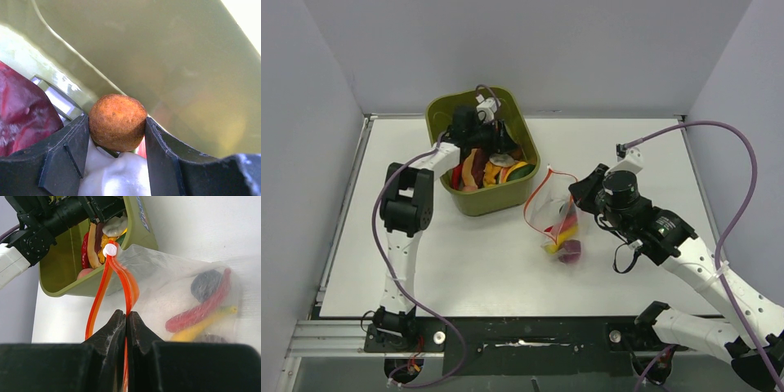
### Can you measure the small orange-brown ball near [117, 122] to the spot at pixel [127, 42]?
Straight line: 54 mm.

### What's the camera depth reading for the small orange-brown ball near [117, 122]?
It's roughly 125 mm from the lens.

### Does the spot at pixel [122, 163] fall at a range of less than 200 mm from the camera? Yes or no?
Yes

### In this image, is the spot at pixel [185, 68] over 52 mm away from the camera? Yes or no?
Yes

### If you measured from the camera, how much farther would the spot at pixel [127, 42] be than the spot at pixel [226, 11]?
Approximately 38 mm.

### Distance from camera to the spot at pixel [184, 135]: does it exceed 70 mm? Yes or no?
Yes

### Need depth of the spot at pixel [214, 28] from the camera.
It's roughly 85 mm from the lens.

